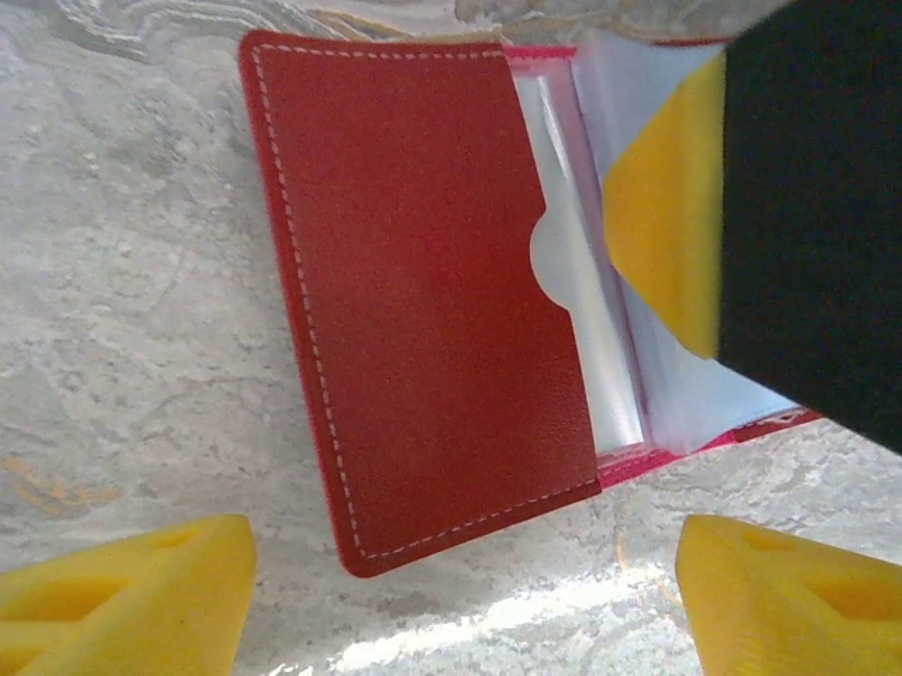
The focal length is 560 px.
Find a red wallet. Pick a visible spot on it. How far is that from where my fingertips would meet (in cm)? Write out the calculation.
Where the fingertips would meet: pixel (465, 546), depth ≈ 9.3 cm
Red wallet: pixel (455, 418), depth ≈ 11.4 cm
Ahead = object depth - fingertip depth = 11.4 - 9.3 = 2.1 cm
Right of the fingertips ≈ -0.2 cm
Down from the fingertips ≈ -1.9 cm
Distance = √(ahead² + right² + down²) = √(2.1² + (-0.2)² + (-1.9)²) = 2.8 cm
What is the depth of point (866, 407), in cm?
5.6
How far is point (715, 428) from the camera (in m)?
0.126
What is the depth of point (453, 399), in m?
0.114
